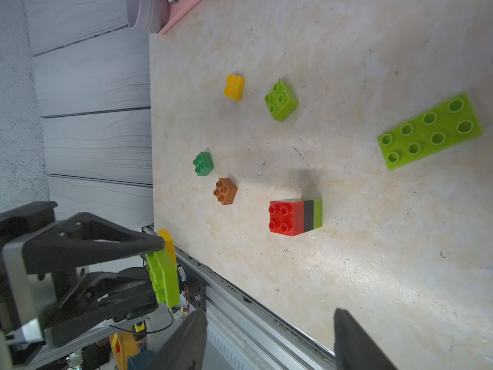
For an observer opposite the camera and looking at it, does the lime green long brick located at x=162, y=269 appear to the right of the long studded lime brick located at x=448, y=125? yes
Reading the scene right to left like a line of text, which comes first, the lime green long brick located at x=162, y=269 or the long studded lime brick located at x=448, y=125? the long studded lime brick
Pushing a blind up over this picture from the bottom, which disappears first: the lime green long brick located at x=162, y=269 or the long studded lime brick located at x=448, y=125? the lime green long brick
